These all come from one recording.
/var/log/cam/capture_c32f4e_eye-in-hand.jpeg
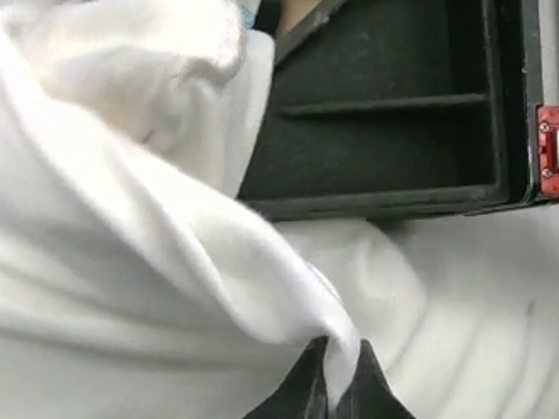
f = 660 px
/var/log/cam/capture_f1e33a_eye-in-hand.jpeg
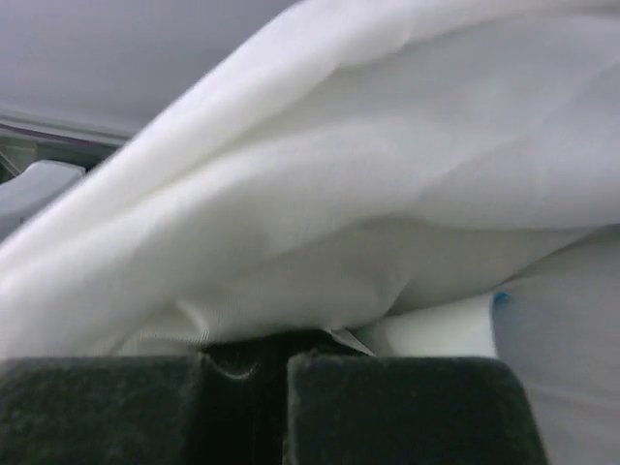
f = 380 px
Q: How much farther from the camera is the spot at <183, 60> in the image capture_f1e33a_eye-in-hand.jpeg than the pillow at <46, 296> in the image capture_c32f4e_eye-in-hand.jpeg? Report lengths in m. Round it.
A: 0.35 meters.
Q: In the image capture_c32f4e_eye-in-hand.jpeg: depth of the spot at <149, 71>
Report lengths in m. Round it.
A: 0.15 meters.
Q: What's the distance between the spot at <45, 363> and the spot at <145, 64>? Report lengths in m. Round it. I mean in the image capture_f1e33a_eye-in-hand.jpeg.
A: 0.58 meters.
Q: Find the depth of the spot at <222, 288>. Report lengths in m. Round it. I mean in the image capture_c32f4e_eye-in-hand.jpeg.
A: 0.14 meters.
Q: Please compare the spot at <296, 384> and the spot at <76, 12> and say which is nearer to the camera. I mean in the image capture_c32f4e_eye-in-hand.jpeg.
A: The spot at <296, 384>.
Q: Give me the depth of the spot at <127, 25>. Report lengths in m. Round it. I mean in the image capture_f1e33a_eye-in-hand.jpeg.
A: 0.46 meters.
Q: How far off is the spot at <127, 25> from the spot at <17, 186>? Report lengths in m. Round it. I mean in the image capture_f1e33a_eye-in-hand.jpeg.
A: 0.24 meters.
